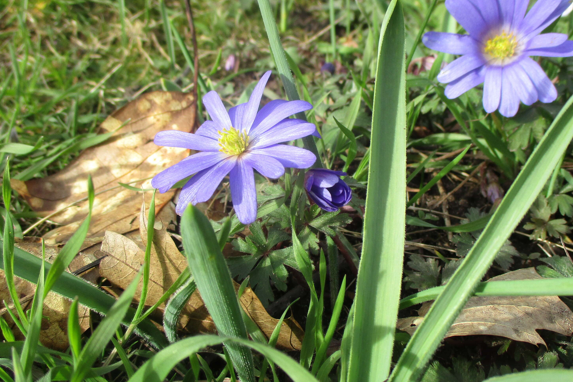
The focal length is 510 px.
Tell me how far it is between the fallen dry leaf seen at 170,272 and the purple anemone flower seen at 236,149.
a) 18 millimetres b) 8 millimetres c) 38 millimetres
c
What's the z-distance of the withered leaf fragment seen at 508,315 from the camera?
a) 39 millimetres b) 72 millimetres c) 21 millimetres d) 136 millimetres
d
So how far away from us is the fallen dry leaf seen at 170,272 in this picture?
a) 70 millimetres b) 140 millimetres
b
Now determine: the purple anemone flower seen at 236,149 or pixel 386,205, which is farther from the camera?
a) the purple anemone flower seen at 236,149 b) pixel 386,205
a
Depth to the unopened purple flower bud seen at 327,189, please.
a) 42 millimetres b) 74 millimetres c) 23 millimetres d) 133 millimetres
d
Give me the range from the camera to the green grass blade seen at 273,27.
a) 282 millimetres b) 583 millimetres c) 136 millimetres
c
What's the z-distance of the purple petal seen at 185,169 from the camera?
a) 130 millimetres b) 87 millimetres c) 59 millimetres
a
I want to know how far the green grass blade seen at 273,27 is from the withered leaf fragment seen at 508,315.
a) 188 millimetres b) 99 millimetres
b
